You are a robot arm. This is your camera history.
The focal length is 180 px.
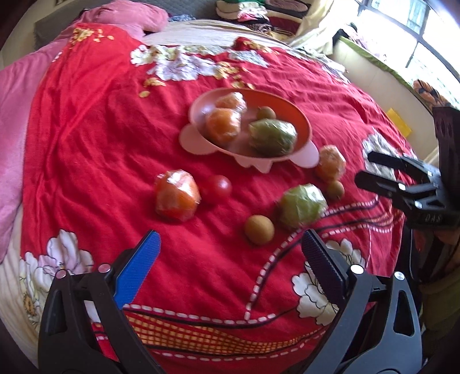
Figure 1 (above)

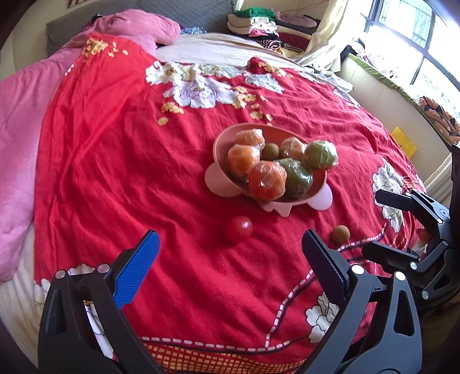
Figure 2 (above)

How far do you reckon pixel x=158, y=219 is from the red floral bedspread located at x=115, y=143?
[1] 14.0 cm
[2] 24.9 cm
1

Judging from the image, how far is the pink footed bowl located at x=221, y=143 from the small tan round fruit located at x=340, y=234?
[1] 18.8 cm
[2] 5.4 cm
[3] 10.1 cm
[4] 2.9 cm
1

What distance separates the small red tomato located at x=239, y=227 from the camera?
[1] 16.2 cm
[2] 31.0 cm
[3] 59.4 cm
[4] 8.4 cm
1

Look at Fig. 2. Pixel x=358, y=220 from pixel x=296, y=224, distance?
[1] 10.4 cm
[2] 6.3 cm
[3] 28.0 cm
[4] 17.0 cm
1

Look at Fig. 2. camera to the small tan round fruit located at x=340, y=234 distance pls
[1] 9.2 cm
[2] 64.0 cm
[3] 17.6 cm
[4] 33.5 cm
3

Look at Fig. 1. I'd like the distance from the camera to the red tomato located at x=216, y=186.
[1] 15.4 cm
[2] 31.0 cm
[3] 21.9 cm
1

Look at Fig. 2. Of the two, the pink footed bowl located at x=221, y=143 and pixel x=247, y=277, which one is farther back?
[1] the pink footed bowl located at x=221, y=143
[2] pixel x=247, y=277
1

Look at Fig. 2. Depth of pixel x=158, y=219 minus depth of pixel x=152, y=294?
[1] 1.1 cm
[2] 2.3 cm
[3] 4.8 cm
3

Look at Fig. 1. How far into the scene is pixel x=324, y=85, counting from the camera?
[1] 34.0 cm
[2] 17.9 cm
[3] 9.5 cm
1

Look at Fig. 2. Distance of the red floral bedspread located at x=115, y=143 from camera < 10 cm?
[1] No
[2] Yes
1

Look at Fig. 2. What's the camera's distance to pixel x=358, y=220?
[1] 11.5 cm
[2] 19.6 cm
2

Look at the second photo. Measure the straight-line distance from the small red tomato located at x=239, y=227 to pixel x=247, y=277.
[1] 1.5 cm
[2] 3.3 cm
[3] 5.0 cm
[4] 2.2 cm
3

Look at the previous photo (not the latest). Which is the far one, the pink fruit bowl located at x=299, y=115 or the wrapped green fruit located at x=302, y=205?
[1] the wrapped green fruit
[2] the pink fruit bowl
2

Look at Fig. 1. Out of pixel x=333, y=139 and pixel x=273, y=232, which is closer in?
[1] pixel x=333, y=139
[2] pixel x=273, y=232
2

